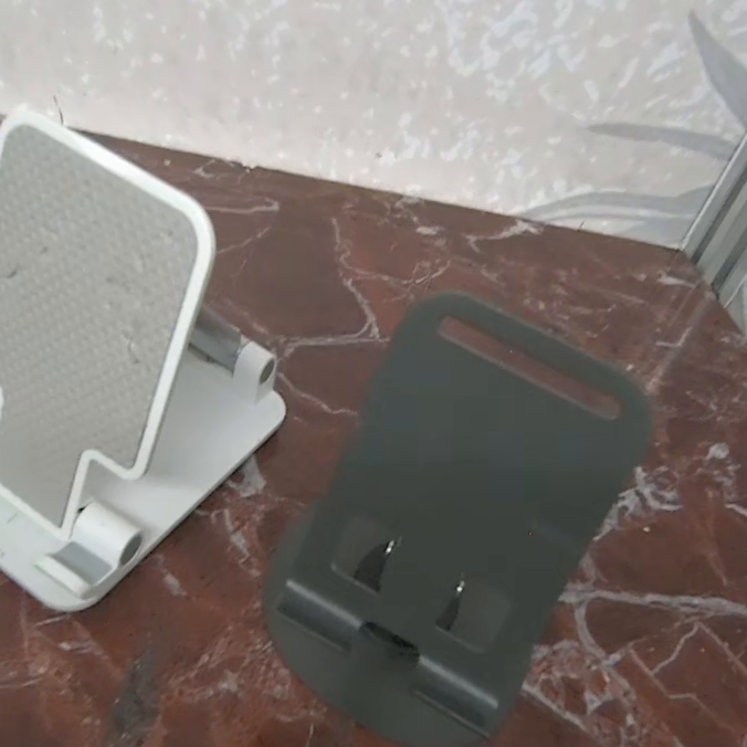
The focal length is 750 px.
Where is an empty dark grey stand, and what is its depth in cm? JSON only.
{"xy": [482, 469], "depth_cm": 16.9}
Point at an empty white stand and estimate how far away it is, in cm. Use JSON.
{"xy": [79, 336], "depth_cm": 18.6}
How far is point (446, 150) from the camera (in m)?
0.459
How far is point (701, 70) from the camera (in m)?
0.438
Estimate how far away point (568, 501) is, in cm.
16.4
